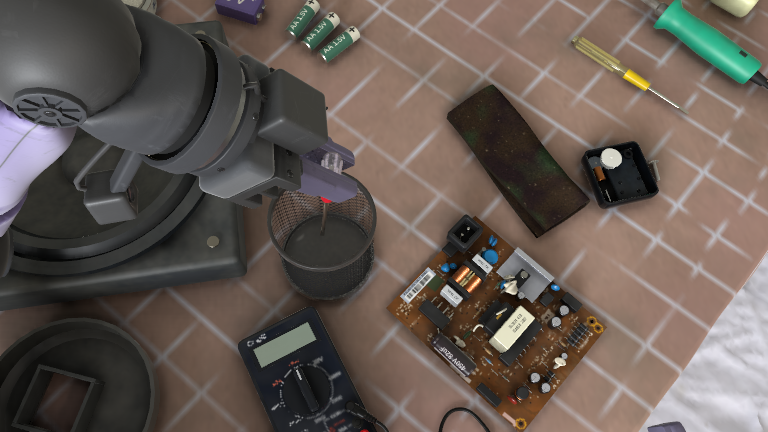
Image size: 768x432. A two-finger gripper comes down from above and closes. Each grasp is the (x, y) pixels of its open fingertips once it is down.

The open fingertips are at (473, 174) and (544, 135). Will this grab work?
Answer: Yes

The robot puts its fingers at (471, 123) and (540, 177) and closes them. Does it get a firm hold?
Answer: No

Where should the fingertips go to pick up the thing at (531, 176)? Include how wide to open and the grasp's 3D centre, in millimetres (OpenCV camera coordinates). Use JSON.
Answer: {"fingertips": [[478, 179], [547, 139]], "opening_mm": 83, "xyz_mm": [125, -54, 590]}

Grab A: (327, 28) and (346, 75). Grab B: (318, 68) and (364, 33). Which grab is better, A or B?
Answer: B

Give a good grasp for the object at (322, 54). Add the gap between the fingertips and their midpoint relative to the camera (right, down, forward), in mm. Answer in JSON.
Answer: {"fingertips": [[314, 67], [362, 29]], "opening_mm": 69, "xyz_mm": [-46, -173, 631]}

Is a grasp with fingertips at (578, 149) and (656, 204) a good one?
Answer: Yes

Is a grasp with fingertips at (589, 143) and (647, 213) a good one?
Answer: Yes

